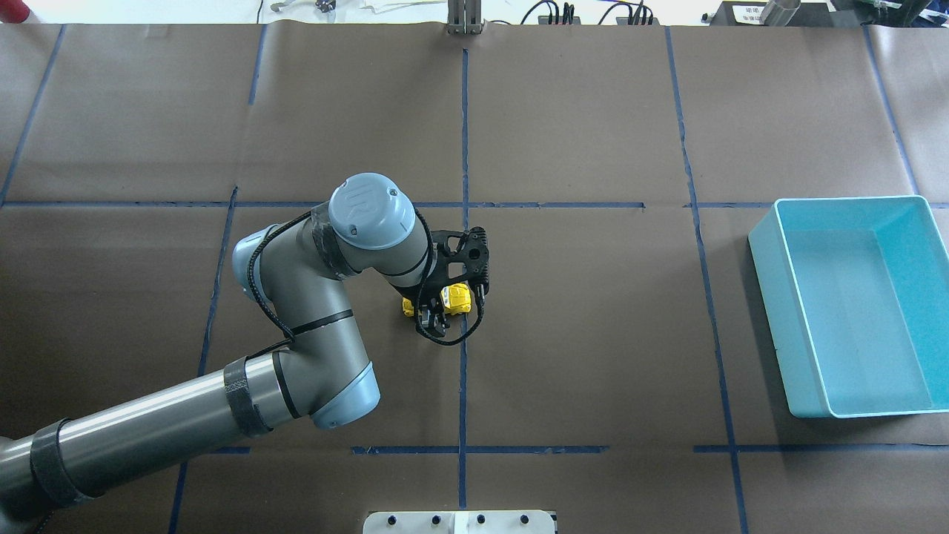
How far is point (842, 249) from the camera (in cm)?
86.6
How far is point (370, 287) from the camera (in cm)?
84.8
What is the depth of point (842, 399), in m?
0.78
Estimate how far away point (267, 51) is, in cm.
101.0
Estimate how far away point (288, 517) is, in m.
0.72
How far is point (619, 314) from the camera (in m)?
0.83
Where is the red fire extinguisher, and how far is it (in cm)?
(11, 11), 114.1 cm
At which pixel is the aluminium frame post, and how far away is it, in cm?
(464, 17), 99.0 cm
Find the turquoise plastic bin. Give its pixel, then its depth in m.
(855, 290), 0.839 m
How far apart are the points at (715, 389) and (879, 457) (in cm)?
24.6
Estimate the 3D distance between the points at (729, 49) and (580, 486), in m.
0.87
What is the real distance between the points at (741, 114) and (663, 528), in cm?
73.7
